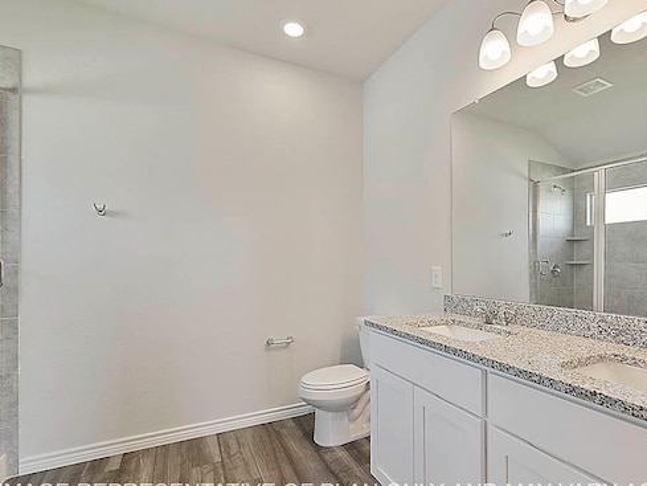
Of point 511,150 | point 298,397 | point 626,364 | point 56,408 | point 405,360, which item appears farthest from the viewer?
point 298,397

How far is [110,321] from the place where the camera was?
228 centimetres

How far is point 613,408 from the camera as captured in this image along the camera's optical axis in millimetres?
724

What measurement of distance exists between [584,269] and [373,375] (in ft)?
3.49

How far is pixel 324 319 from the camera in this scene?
9.29 ft

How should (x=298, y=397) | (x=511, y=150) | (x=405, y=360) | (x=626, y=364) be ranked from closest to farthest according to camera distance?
(x=626, y=364), (x=405, y=360), (x=511, y=150), (x=298, y=397)

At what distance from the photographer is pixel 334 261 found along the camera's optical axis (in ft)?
9.48

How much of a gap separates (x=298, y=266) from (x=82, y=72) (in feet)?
5.72

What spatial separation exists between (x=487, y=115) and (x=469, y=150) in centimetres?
20

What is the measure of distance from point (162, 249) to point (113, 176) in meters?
0.50

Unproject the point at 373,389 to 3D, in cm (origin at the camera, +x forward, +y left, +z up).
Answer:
(175, -26, -74)

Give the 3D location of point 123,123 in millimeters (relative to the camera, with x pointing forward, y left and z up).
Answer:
(2357, 1194, 715)

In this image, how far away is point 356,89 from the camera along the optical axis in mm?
3022

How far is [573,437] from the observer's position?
2.66ft

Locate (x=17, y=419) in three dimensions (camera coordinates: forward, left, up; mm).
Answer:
(2084, 1632, -957)

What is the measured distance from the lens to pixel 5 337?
2.09 m

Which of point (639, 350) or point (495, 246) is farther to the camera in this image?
point (495, 246)

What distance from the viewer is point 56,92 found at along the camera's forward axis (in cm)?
223

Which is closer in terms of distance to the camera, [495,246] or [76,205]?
[495,246]

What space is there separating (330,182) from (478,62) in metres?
1.37

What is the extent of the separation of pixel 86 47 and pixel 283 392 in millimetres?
2528

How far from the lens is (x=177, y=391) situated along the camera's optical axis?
241cm

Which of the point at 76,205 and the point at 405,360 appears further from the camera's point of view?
the point at 76,205
